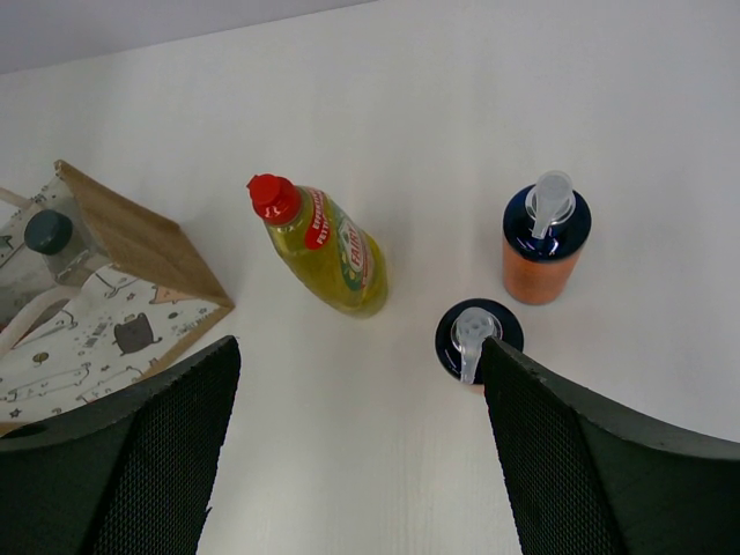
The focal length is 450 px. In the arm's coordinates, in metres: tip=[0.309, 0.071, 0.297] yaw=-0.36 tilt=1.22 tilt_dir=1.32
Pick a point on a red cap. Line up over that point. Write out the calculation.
Red cap: at (275, 199)
Going straight down, the gripper lands at: (448, 403)
Gap right in the image: about -0.078 m
Gap up in the image: about 0.107 m
Image right, in the arm's axes = (cos(yaw), sin(yaw)) = (cos(-0.36), sin(-0.36)) = (0.936, -0.352)
Image up, in the arm's axes = (-sin(yaw), cos(yaw)) = (0.352, 0.936)
Move = gap right * image right + gap up * image up = -0.078 * (0.936, -0.352) + 0.107 * (0.352, 0.936) = (-0.035, 0.128) m
New position = tip + move = (0.309, 0.071) + (-0.035, 0.128) = (0.274, 0.199) m
Length of the move = sqrt((-0.035)^2 + 0.128^2) = 0.133 m
Lined up before the move (within 0.02 m)? 0.133 >= 0.02, so no
